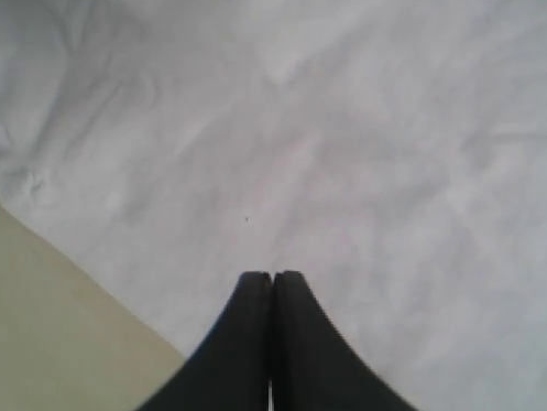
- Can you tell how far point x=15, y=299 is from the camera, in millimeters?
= 289
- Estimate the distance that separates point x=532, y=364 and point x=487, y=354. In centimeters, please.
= 1.4
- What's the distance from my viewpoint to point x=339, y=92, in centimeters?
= 20.4
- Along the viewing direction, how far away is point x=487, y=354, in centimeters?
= 19.3
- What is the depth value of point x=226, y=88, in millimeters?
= 223
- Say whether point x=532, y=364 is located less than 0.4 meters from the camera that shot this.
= yes
